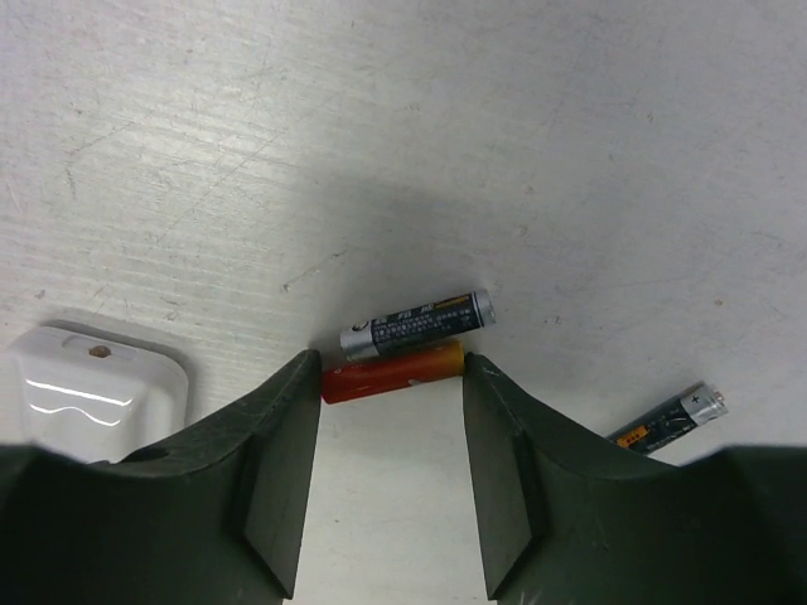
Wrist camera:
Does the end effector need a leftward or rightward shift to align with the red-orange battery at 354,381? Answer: Left, that's it.
